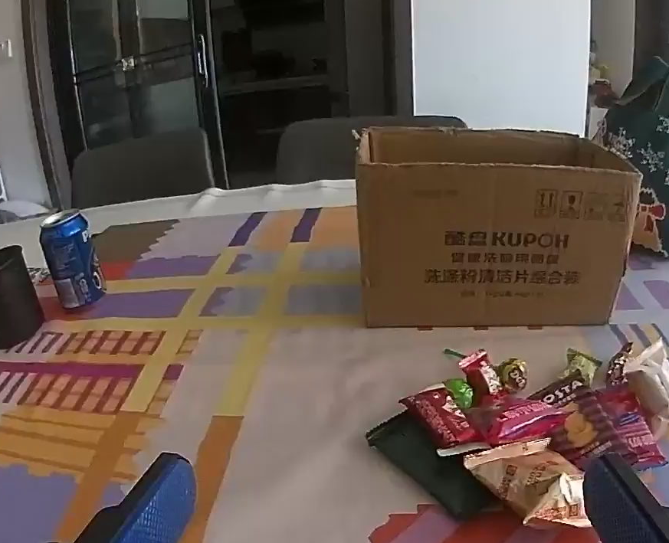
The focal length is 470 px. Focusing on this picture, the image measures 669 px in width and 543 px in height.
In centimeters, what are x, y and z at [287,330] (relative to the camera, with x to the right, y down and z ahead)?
(-4.3, 5.3, 42.9)

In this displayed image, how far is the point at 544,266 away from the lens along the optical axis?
1.193 feet

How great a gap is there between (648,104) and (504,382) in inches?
16.93

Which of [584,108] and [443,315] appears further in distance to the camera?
[584,108]

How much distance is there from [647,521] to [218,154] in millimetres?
1828

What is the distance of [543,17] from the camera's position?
1287 mm

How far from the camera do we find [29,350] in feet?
1.452

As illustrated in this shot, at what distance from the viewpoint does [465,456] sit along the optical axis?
255 mm

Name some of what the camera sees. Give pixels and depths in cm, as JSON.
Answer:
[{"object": "blue soda can", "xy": [73, 260], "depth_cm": 48.3}, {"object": "open cardboard box", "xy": [495, 232], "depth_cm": 35.6}, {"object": "black mug", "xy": [4, 297], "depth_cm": 44.0}]

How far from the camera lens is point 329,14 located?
63.75 inches

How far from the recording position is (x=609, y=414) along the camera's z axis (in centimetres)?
26.9

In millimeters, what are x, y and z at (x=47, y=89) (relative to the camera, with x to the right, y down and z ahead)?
(-1253, -811, 1655)

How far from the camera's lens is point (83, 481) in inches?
10.99

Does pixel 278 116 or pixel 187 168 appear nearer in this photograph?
pixel 187 168

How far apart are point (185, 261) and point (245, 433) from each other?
13.37 inches

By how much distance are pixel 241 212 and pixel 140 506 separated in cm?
70.0

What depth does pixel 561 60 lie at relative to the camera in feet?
4.409

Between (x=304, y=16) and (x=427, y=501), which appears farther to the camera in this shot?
(x=304, y=16)
